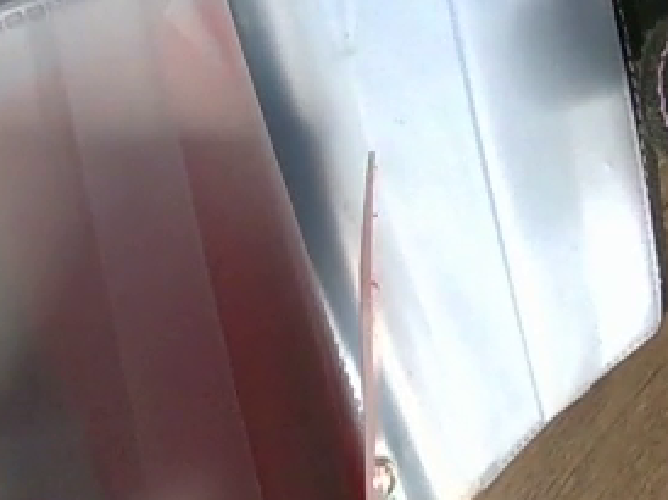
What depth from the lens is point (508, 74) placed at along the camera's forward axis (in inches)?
5.66

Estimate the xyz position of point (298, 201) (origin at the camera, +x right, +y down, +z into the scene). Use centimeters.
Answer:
(-0.4, -0.6, 12.4)

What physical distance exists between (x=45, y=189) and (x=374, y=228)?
52 millimetres

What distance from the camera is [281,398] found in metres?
0.109

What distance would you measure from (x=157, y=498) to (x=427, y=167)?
0.061 metres

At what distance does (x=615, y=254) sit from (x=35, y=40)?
11.0 cm

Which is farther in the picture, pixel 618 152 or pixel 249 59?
pixel 618 152

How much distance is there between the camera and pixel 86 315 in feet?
0.314

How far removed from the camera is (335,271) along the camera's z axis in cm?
12.8

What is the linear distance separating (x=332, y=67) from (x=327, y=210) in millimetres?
18

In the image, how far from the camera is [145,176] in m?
0.098

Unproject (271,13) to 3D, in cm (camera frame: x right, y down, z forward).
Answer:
(-0.7, -2.8, 11.7)

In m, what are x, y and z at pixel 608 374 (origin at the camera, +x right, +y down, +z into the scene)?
(0.054, 0.025, 0.187)

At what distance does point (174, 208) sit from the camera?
10.1 cm

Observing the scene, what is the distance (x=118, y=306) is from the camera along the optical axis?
0.097 meters

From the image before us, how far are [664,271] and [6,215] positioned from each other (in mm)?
129

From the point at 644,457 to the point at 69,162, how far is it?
15.0 cm

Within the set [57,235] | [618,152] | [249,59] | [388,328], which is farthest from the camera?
[618,152]

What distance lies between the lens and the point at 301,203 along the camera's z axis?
0.124m

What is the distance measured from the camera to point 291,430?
0.362ft

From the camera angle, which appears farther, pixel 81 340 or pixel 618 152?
pixel 618 152

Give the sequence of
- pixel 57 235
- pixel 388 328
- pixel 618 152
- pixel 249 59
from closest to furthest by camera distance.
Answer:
1. pixel 57 235
2. pixel 249 59
3. pixel 388 328
4. pixel 618 152
